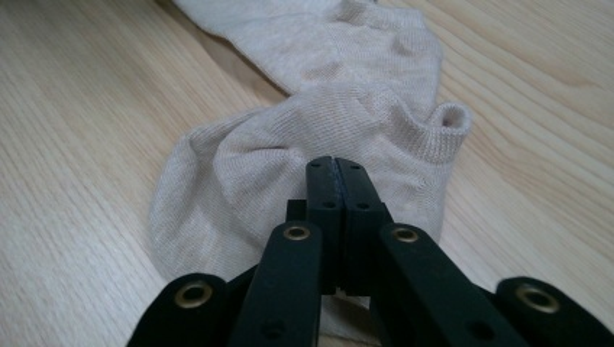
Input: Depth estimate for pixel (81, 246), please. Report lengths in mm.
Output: 102
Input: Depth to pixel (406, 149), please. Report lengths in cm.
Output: 9.7
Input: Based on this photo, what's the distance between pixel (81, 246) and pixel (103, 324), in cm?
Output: 2.6
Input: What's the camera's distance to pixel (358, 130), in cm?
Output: 9.6
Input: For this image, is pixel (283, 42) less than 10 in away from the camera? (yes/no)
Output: yes
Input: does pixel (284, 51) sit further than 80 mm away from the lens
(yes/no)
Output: yes
